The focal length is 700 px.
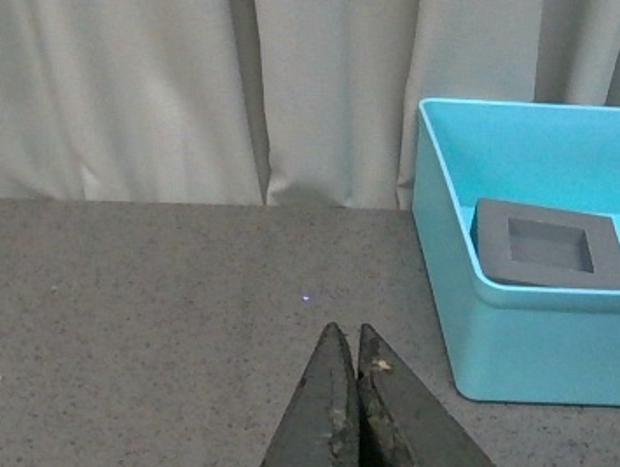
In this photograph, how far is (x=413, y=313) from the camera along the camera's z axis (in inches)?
20.43

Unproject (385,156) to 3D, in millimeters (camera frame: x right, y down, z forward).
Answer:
(66, -68, 622)

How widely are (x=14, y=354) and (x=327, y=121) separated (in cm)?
29.4

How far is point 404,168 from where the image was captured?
61.8 centimetres

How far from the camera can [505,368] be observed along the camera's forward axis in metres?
0.428

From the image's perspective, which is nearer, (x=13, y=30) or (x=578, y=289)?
(x=578, y=289)

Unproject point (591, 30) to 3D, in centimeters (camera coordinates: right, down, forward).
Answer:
(22.0, -15.9, 55.4)

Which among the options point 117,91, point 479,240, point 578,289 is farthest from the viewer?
point 117,91

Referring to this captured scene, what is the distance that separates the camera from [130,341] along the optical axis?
0.475 meters

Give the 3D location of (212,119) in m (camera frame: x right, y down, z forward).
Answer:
(-0.082, -0.095, 0.576)

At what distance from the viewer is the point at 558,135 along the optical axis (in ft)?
1.974

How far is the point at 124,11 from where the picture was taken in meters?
0.527

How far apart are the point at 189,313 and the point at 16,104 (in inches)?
9.33

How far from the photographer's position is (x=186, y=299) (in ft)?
1.690

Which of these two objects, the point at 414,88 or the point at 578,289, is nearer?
the point at 578,289

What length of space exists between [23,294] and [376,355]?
47.4 cm

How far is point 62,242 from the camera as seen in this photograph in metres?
0.564

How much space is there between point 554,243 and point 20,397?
363 mm

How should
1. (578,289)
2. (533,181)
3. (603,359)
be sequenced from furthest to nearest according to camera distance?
(533,181), (603,359), (578,289)

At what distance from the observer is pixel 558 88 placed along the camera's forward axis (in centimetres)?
60.1

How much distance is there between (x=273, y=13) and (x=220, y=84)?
79 millimetres

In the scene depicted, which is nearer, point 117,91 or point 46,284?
point 46,284

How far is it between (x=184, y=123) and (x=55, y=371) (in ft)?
0.773
